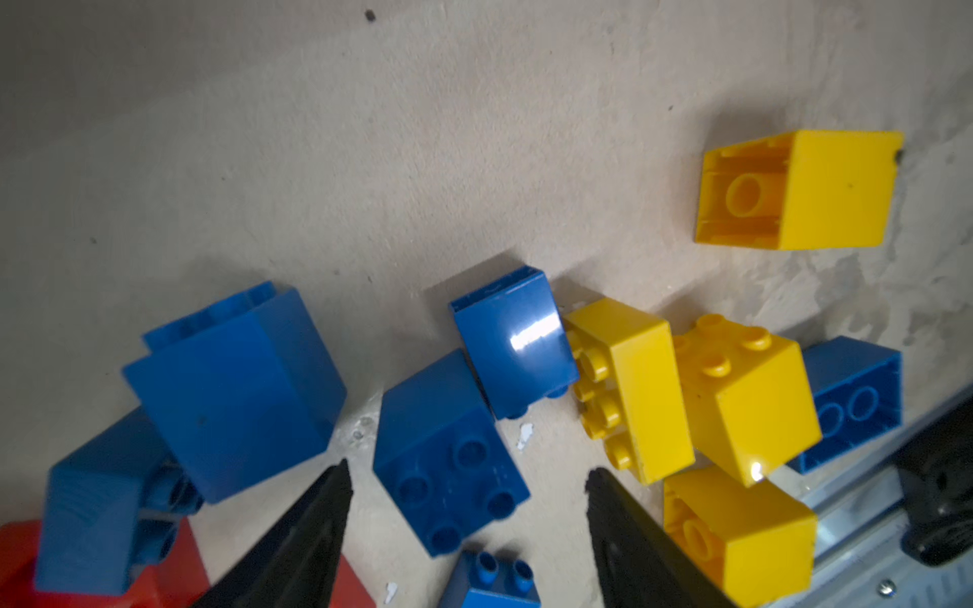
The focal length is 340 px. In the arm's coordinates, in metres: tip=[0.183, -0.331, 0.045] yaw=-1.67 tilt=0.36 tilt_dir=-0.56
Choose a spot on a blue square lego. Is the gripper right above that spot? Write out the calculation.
Blue square lego: at (447, 452)
Going straight down, the gripper lands at: (467, 491)
Error right in the image ≈ -0.005 m
Error up in the image ≈ 0.015 m
Image right, in the arm's axes = (cos(yaw), sin(yaw)) = (cos(-1.67), sin(-1.67)) = (-0.099, -0.995)
Image up, in the arm's axes = (-sin(yaw), cos(yaw)) = (0.995, -0.099)
Move = error right × image right + error up × image up = -0.005 × (-0.099, -0.995) + 0.015 × (0.995, -0.099) = (0.015, 0.003) m
New position = tip + move = (0.183, -0.331) + (0.015, 0.003) = (0.198, -0.328) m
Length of the move = √(0.015² + 0.003²) = 0.015 m
Lined up (within 0.02 m)? 0.015 < 0.02, so yes
